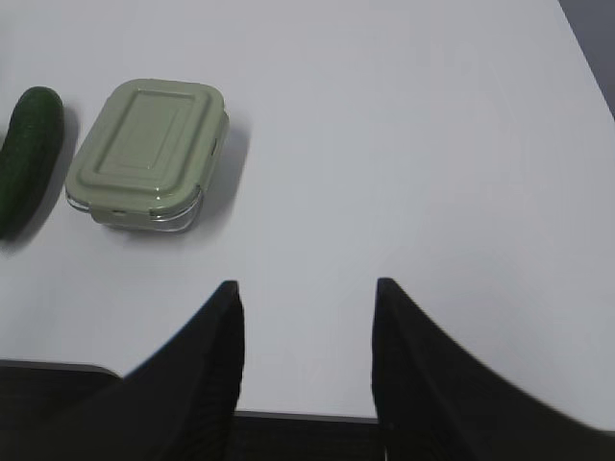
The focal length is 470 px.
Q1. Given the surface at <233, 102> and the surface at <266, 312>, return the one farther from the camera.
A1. surface at <233, 102>

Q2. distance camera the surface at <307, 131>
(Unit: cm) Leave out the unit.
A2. 45.5

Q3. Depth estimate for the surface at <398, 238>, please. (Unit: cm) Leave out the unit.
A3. 38.7

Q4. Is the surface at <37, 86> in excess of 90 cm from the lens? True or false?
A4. false

